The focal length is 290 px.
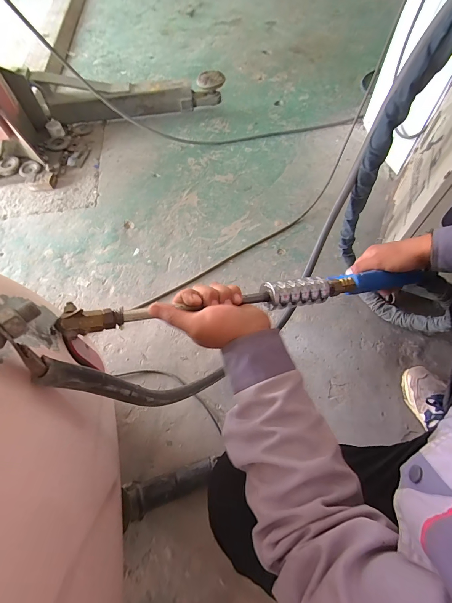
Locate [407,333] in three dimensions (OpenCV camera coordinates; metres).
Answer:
(0.504, 0.090, 0.809)

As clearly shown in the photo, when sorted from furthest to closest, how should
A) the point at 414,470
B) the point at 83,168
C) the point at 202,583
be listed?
1. the point at 83,168
2. the point at 202,583
3. the point at 414,470

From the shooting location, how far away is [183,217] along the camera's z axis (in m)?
1.08

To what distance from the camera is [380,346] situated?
0.80 m

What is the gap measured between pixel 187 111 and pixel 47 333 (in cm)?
142.2

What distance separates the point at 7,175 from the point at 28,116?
309 mm

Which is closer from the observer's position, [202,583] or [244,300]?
[244,300]

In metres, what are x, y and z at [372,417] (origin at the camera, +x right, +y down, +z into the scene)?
(0.352, 0.279, 0.698)

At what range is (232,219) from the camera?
1.07 m

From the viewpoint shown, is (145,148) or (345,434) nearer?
(345,434)

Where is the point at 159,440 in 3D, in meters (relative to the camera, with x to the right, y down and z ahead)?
(-0.162, 0.338, 0.708)

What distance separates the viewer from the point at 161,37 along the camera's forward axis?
1.93m

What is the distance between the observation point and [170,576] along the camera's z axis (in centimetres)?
57.8

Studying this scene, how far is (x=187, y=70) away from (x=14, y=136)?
3.680ft

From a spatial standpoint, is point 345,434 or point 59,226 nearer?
point 345,434

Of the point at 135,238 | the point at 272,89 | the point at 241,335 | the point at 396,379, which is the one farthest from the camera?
the point at 272,89

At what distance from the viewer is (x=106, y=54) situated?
72.40 inches

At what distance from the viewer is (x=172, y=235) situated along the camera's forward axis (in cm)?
103.5

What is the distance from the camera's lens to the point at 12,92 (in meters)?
1.20

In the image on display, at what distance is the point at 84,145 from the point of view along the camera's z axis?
1.33m

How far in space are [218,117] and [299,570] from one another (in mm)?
1602

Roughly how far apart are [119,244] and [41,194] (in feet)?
1.48

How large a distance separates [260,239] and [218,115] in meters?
0.80
